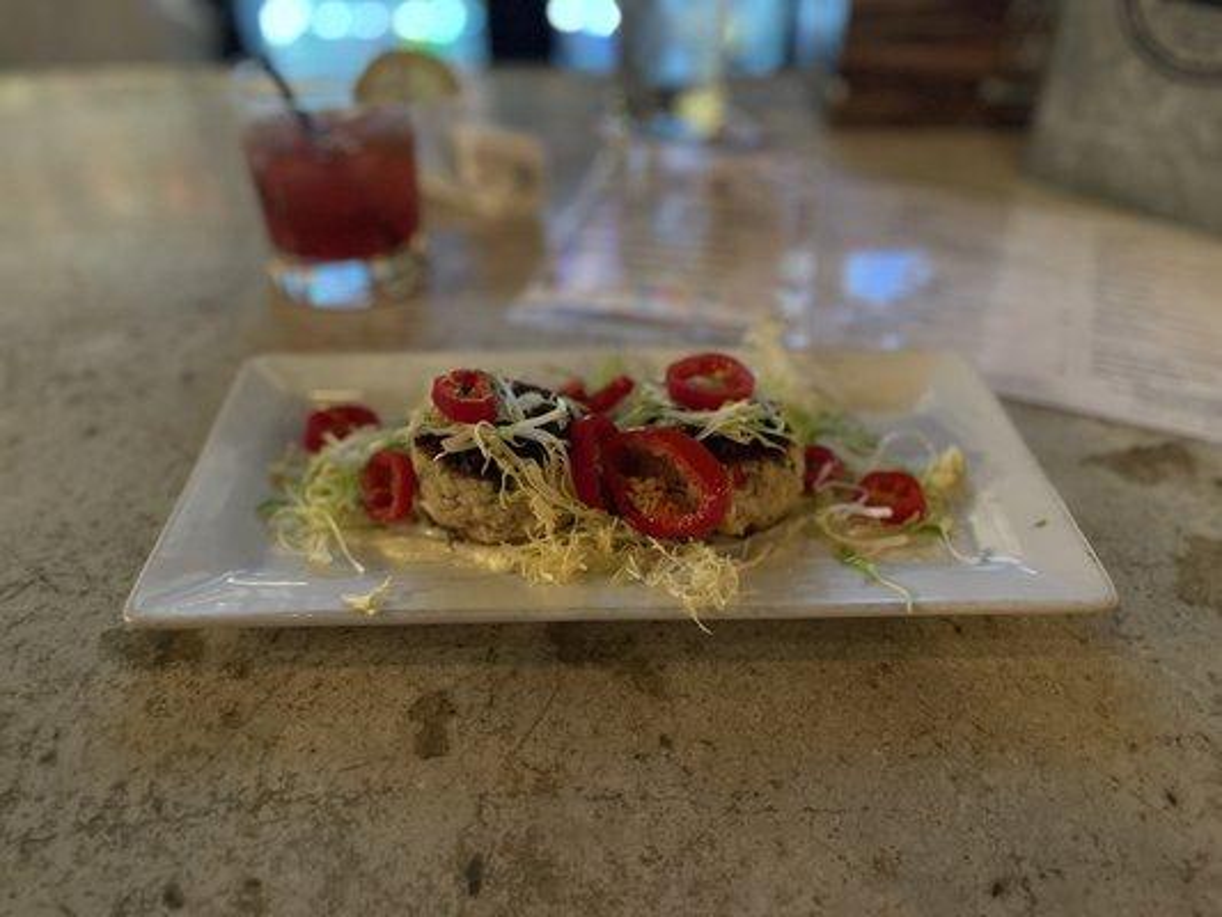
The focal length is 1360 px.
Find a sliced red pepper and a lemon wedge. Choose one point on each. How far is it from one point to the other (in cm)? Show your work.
Sliced red pepper: pixel (666, 482), depth: about 43.1 cm
Lemon wedge: pixel (406, 81), depth: about 60.7 cm
Gap across the image: about 20.7 cm
Depth gap = 60.7 - 43.1 = 17.6 cm
Distance = sqrt(gap across the image^2 + depth gap^2) = sqrt(20.7^2 + 17.6^2) = 27.2 cm
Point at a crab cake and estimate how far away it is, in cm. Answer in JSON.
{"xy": [475, 487], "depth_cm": 42.7}
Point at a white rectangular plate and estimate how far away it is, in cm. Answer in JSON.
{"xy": [799, 585], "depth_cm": 41.2}
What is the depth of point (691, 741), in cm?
39.9
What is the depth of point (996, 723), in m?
0.40
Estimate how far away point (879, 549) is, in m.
0.43
